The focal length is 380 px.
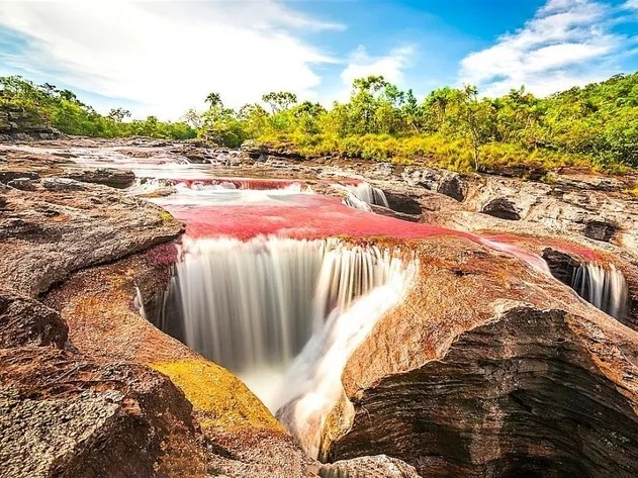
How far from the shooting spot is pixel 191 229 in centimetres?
972

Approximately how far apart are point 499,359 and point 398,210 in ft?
48.6

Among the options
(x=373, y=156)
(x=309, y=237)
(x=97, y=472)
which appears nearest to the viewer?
(x=97, y=472)

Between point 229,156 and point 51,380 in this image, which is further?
point 229,156

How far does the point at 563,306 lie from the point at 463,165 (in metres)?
20.9

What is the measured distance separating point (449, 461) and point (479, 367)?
1.71 metres

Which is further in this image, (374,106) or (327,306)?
(374,106)

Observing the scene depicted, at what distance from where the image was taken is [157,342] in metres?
5.39

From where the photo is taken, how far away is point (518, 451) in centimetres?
653

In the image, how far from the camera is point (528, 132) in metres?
32.7

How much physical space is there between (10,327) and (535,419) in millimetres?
7412

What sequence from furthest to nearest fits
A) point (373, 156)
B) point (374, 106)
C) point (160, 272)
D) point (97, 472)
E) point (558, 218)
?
point (374, 106) > point (373, 156) > point (558, 218) > point (160, 272) > point (97, 472)

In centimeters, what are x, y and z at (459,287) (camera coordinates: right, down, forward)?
(273, 94, 738)

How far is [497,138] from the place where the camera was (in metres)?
33.1

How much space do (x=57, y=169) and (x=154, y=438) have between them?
1716cm

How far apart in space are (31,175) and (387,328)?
1280 cm

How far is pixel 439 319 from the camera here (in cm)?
680

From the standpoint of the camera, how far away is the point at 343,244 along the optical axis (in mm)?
9625

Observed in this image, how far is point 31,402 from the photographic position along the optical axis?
2.18m

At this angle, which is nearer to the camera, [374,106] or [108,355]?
[108,355]

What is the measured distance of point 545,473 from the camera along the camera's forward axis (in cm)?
665

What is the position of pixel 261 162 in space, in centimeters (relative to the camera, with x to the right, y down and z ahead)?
(-545, -729, 3630)

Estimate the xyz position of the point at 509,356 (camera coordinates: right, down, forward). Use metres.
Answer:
(3.09, 1.91, 6.17)
